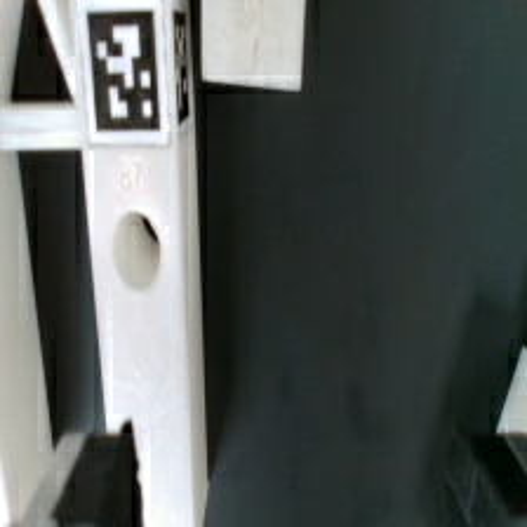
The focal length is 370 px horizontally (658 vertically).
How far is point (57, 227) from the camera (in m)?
0.153
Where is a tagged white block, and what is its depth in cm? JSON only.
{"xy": [245, 43], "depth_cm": 11.2}
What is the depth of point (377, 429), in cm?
17.2
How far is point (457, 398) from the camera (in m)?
0.169
